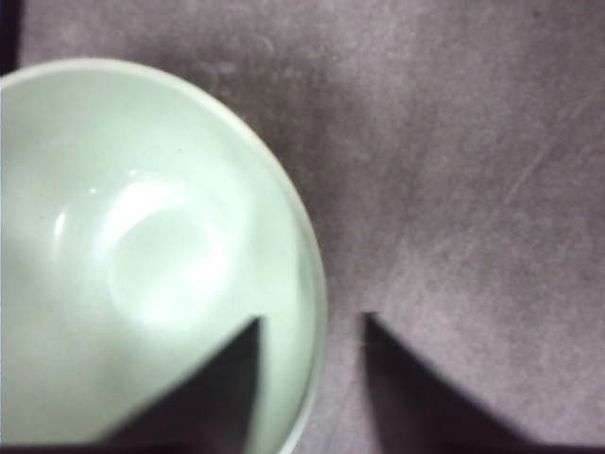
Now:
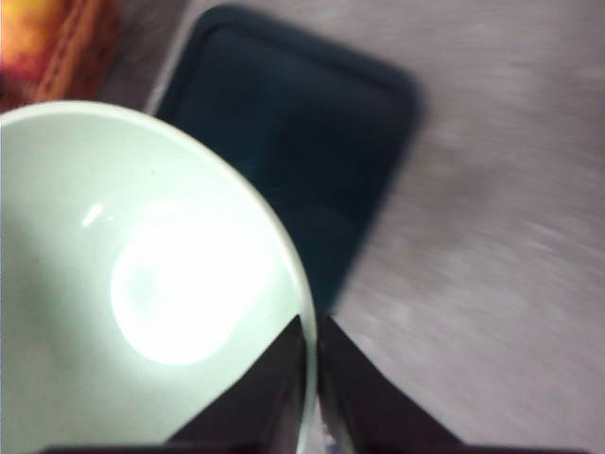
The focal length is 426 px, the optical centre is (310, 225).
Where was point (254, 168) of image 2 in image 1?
out of view
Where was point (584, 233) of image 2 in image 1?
[277, 51]
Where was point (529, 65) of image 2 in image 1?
out of view
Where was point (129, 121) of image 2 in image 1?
moved
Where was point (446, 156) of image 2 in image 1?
[69, 13]
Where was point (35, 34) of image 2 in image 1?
out of view
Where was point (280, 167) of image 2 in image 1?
out of view
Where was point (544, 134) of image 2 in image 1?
out of view
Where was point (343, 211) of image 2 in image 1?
out of view
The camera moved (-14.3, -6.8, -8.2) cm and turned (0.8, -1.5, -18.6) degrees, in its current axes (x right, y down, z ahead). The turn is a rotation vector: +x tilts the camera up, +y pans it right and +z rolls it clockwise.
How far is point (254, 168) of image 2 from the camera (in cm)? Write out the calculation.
Same point in image 1: out of view, so can't triangulate
Estimated depth ≈ 27.5 cm
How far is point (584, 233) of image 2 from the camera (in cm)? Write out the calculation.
Same point in image 1: (277, 51)
Lens distortion: small
Corrected for the turn = (277, 51) rotated by (-0.8, 1.5, 18.6) degrees = (344, 58)
Disparity in x = 344 - 584 = -240 px
Pixels from centre = 344 - 310 = 34 px
Depth = (focal length * move right - pixels from centre * move ahead) / disparity = (426 * (-14.3) - 34 * (-8.2)) / (-240) = (-6091.8 - (-278.8)) / (-240) = -5813 / (-240) = 24.2 cm
